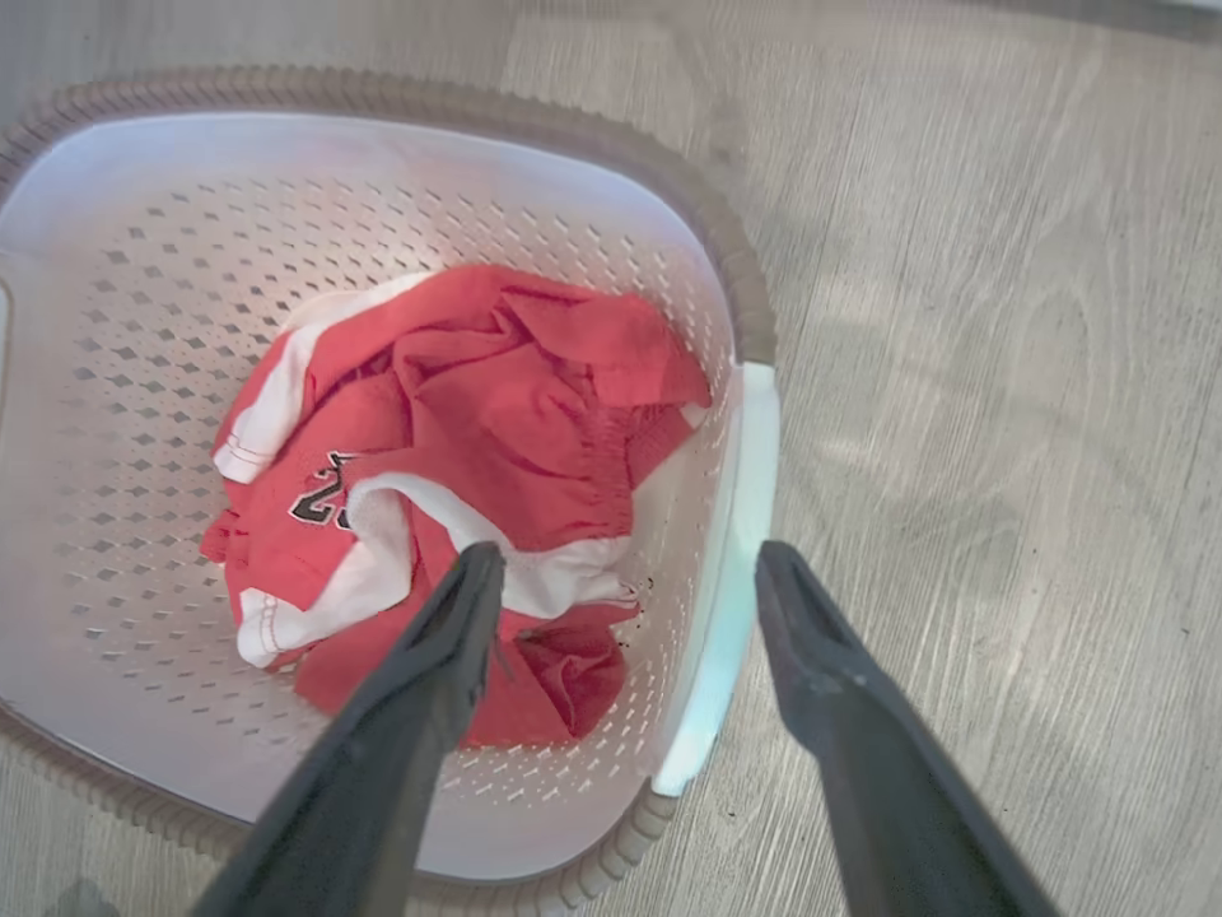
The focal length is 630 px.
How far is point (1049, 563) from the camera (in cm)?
28.0
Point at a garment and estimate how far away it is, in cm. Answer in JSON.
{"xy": [466, 399], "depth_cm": 26.2}
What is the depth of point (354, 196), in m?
0.257
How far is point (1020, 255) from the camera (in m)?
0.286
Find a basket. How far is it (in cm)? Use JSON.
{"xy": [206, 195], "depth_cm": 25.7}
